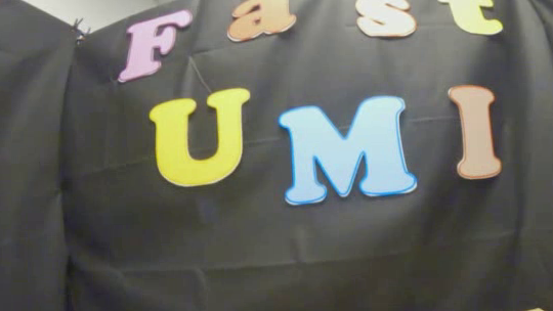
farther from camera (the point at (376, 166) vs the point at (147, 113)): the point at (147, 113)
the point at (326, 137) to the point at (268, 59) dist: 27 cm
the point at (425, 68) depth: 72 cm
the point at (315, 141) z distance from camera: 72 cm
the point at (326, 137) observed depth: 72 cm
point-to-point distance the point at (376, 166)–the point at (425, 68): 32 cm
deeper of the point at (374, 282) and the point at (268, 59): the point at (268, 59)
